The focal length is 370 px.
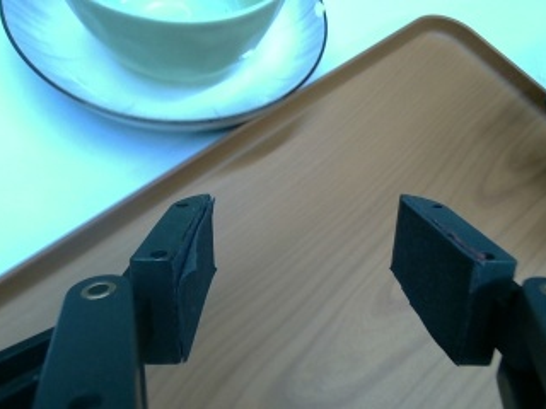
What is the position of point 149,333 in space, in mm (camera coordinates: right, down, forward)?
(-25, 26, 74)

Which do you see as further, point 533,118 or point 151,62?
point 533,118

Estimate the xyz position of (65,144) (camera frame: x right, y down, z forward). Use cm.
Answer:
(-11.2, -3.3, 19.8)

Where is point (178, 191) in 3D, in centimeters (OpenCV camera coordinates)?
(-5.0, -0.7, 19.6)

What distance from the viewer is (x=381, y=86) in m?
0.26

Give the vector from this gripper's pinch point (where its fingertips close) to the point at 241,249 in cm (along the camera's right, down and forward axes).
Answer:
(-2.5, 1.6, 7.7)

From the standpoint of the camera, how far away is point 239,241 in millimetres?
192

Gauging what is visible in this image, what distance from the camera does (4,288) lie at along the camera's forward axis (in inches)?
6.16

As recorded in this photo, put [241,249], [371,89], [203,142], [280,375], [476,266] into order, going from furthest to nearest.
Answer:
1. [371,89]
2. [203,142]
3. [241,249]
4. [280,375]
5. [476,266]

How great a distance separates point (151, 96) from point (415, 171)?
166 millimetres

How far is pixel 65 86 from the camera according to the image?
18.6cm

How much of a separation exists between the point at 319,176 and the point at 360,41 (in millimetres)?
125

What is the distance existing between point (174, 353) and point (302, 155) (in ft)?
0.53

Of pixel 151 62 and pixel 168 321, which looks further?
pixel 151 62

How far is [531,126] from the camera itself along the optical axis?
0.879 feet

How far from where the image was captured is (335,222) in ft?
0.68

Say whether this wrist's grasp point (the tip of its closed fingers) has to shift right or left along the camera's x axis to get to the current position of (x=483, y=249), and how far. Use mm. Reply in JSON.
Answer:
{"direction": "right", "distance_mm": 34}

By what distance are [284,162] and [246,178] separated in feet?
0.08

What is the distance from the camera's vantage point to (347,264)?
0.651 feet

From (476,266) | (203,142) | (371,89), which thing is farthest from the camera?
(371,89)

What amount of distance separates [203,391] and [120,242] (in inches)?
3.12

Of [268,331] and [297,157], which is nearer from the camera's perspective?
[268,331]

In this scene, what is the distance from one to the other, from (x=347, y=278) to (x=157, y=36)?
0.15 m

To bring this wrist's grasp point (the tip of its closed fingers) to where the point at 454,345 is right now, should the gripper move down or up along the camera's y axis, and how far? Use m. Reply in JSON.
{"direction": "down", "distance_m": 0.022}

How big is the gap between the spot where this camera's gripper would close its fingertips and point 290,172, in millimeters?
105

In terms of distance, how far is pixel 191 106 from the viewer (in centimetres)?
21.4

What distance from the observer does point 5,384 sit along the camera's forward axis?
2.45 inches
